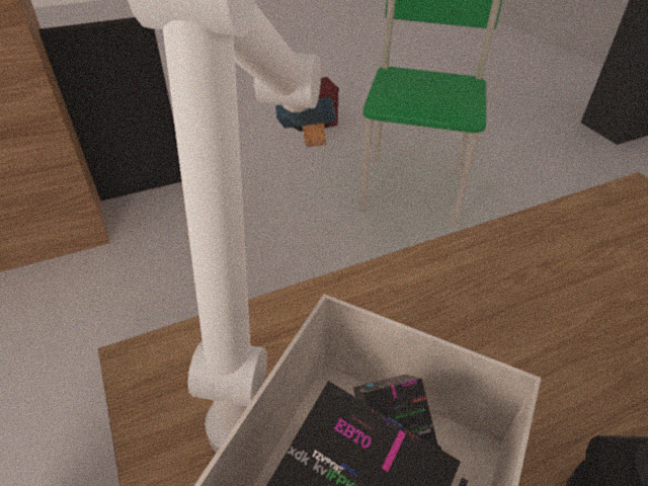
the surface at <14, 331> distance from lens: 1637 mm
the surface at <169, 164> depth from viewpoint: 2159 mm
the surface at <107, 271> distance from viewpoint: 1836 mm
the surface at <453, 373> depth estimate: 681 mm
viewer distance to the surface at <166, 22>: 394 mm
line length the surface at <14, 331> to the surface at <453, 373>: 1515 mm
camera-to-surface at <355, 330> distance: 723 mm
